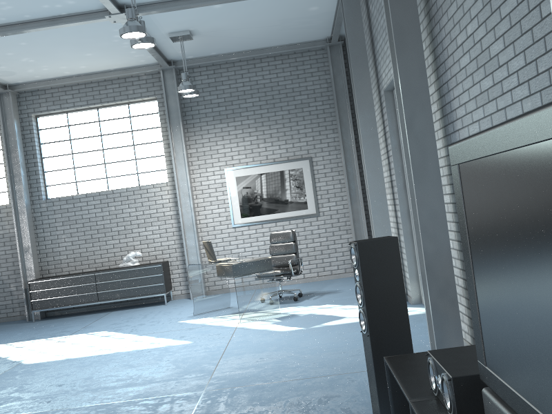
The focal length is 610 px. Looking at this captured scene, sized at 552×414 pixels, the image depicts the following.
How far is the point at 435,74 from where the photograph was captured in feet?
15.1

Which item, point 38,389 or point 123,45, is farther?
point 123,45

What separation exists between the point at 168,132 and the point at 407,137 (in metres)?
6.68

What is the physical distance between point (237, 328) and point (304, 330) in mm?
972

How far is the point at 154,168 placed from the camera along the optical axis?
35.1 feet

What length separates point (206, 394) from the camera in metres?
4.54

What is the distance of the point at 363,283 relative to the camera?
342 cm

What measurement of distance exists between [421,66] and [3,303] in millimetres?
8850

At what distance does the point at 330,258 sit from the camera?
10384 millimetres

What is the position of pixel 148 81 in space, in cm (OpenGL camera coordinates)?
(-220, 215, -1050)

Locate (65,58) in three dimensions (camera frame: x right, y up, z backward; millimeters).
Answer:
(-3209, 2253, -9301)

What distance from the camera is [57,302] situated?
10.0 m

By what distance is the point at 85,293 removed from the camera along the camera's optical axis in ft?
32.7

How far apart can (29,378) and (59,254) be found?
4930mm

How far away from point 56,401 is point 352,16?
5223mm

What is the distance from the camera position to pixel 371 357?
3.43 metres

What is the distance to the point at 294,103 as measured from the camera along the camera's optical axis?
1041cm

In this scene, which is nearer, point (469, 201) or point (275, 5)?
point (469, 201)

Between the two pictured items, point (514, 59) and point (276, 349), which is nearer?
point (514, 59)

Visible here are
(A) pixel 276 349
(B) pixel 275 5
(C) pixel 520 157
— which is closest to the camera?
(C) pixel 520 157

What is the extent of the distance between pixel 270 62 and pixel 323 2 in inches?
89.1

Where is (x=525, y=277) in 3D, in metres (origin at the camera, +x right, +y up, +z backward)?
(0.57, -0.16, -1.41)

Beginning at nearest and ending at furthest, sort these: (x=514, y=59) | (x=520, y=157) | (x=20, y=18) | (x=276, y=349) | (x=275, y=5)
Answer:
(x=520, y=157), (x=514, y=59), (x=276, y=349), (x=20, y=18), (x=275, y=5)
